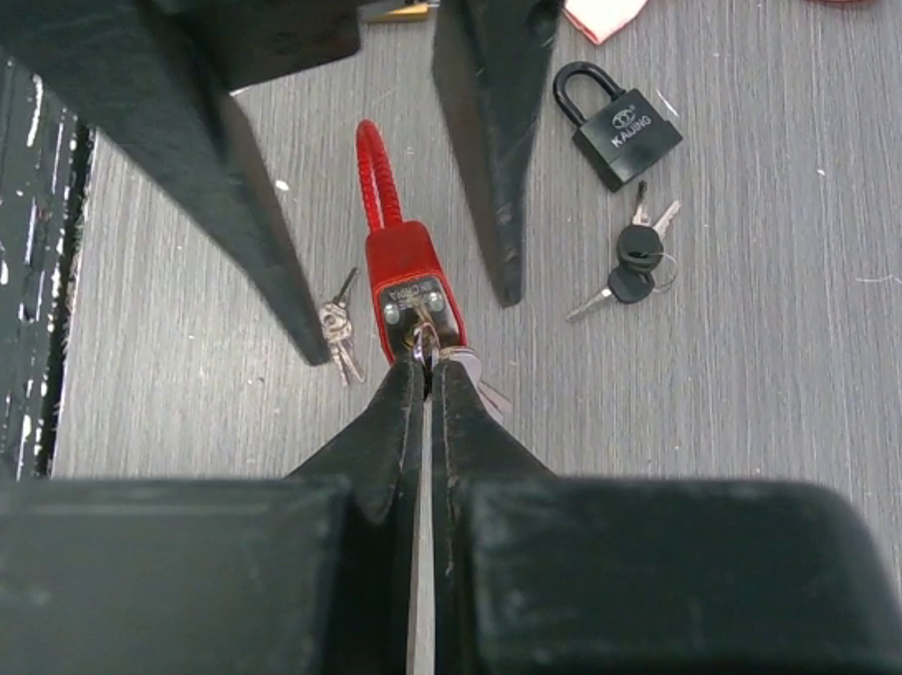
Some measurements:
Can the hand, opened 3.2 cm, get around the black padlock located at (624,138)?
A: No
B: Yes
A

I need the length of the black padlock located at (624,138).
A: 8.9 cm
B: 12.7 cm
A

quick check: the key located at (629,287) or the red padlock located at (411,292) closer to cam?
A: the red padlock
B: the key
A

